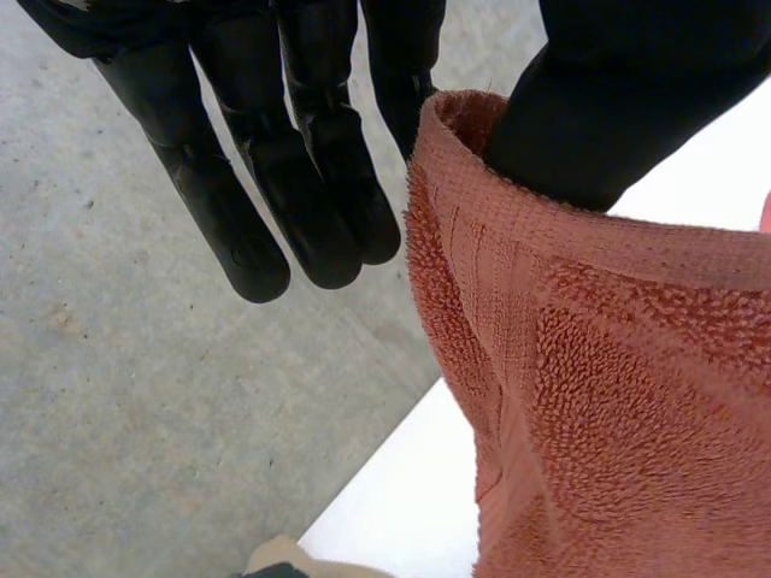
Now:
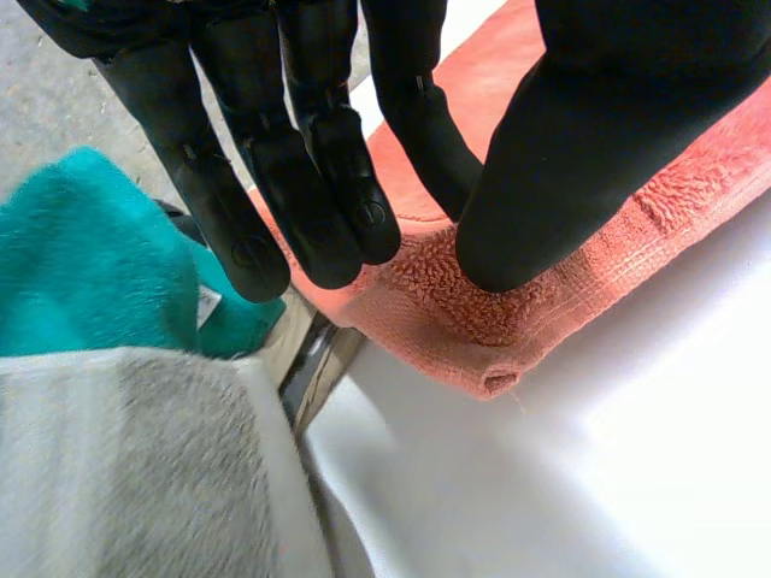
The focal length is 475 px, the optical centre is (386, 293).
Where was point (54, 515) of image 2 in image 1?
out of view
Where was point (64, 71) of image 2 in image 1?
[218, 380]
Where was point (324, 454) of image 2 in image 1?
out of view
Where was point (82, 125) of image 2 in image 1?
[228, 422]
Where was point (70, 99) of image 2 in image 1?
[220, 401]
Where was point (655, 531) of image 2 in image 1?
out of view
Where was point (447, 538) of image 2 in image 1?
out of view
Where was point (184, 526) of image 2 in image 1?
out of view
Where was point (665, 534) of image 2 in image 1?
out of view
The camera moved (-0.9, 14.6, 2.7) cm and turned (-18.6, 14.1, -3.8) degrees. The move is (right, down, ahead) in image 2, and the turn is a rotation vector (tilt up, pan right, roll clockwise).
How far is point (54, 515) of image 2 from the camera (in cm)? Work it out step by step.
In image 1: out of view, so can't triangulate
Depth by eye ≈ 14.5 cm
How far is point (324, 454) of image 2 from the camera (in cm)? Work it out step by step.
In image 1: out of view, so can't triangulate
Depth by eye ≈ 23.1 cm
